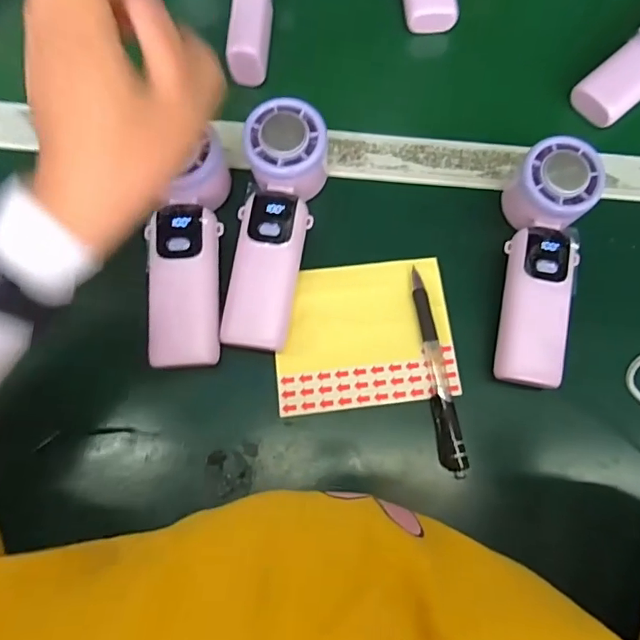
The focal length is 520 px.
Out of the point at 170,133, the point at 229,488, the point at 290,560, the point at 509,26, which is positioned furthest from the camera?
the point at 509,26

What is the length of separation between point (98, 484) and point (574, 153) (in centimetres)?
40.8

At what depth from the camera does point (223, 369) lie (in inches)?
17.00

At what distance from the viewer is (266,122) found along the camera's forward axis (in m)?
0.344

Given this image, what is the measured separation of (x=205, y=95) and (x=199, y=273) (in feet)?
0.384

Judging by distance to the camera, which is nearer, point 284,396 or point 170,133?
point 170,133

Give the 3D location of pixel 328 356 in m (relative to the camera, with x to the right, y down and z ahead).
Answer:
(0.007, 0.024, 0.356)

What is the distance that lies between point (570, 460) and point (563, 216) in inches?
10.32

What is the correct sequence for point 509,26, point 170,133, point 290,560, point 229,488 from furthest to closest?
point 509,26 → point 229,488 → point 170,133 → point 290,560

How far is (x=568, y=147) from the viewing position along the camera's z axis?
333mm

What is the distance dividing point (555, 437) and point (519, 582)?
295mm

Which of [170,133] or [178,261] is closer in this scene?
[170,133]

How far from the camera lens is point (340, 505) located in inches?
10.50

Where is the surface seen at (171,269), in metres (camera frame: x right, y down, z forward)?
(-0.094, -0.033, 0.342)

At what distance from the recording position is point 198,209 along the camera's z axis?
0.346m

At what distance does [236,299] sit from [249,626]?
0.197 m

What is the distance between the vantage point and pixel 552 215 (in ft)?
1.107

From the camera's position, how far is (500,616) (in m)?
0.224

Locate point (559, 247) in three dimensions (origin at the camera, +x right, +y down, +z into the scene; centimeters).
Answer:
(16.0, -4.9, 33.2)

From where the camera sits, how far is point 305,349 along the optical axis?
1.168 ft

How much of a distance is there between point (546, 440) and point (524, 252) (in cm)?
25.6

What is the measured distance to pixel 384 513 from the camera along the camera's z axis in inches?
10.58
